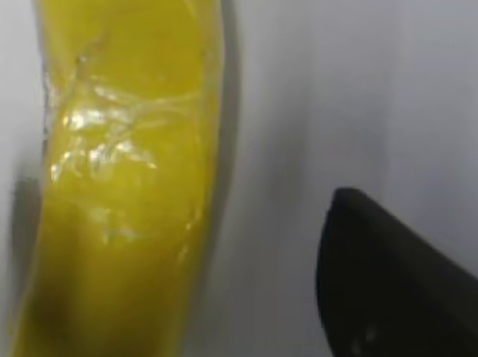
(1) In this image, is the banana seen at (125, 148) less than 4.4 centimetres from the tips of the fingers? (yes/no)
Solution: Yes.
